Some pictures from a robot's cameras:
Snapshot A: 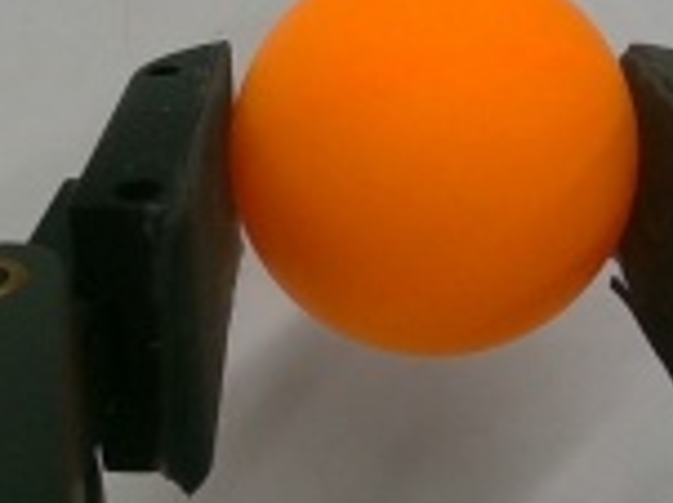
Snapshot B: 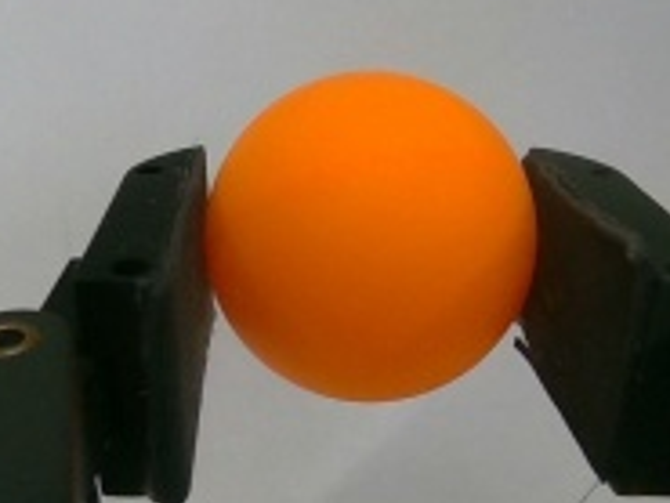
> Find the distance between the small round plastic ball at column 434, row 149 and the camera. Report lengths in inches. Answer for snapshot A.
3.7 inches.
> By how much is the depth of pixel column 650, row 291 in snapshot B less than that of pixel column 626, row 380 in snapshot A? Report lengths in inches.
2.3 inches.
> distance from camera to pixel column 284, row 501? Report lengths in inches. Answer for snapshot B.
6.9 inches.
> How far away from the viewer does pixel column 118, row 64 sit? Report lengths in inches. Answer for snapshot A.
6.2 inches.
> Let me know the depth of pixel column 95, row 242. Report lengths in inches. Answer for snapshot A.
3.2 inches.
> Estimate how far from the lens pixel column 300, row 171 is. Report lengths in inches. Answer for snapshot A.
3.9 inches.
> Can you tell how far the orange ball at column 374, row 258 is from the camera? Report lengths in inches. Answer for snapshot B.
3.7 inches.
